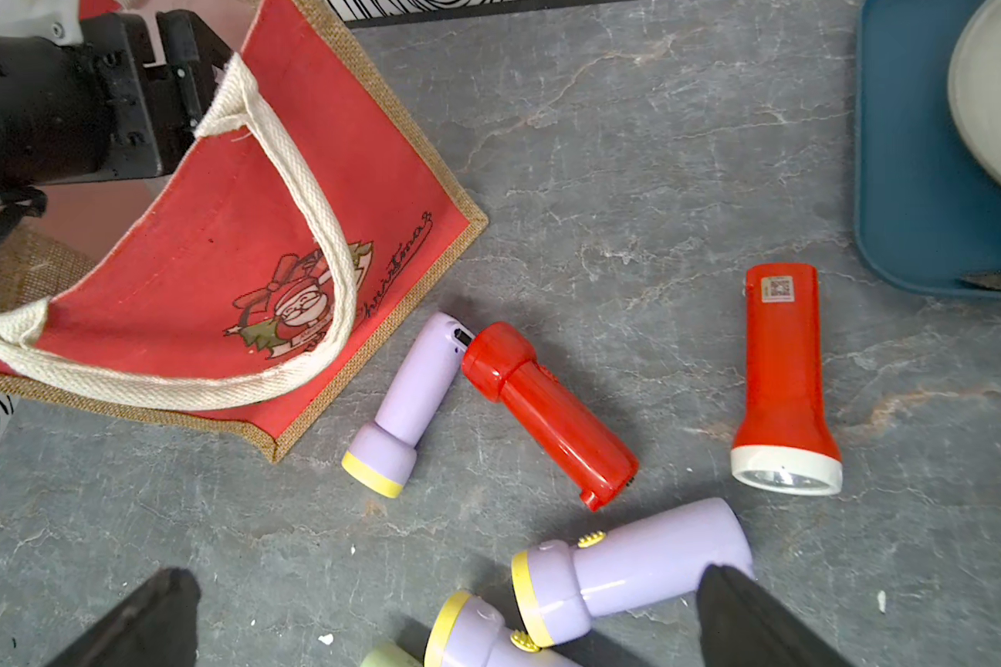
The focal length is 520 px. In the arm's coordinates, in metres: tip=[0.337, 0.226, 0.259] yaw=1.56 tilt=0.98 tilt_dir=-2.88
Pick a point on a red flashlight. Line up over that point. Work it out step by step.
Red flashlight: pixel (498, 363)
Spot straight below the gripper: (600, 583)
Error right in the picture ≈ -0.048 m
Error up in the picture ≈ 0.116 m
Picture right, in the arm's axes = (cos(yaw), sin(yaw)) = (cos(1.56), sin(1.56)) = (0.011, 1.000)
Picture up, in the arm's axes = (-sin(yaw), cos(yaw)) = (-1.000, 0.011)
Move = error right × picture right + error up × picture up = -0.048 × (0.011, 1.000) + 0.116 × (-1.000, 0.011) = (-0.117, -0.047) m
New position = tip + move = (0.337, 0.226) + (-0.117, -0.047) = (0.220, 0.179) m
Length of the move = √((-0.117)² + (-0.047)²) = 0.126 m
Lined up before the move (within 0.02 m)? 0.126 ≥ 0.02, so no
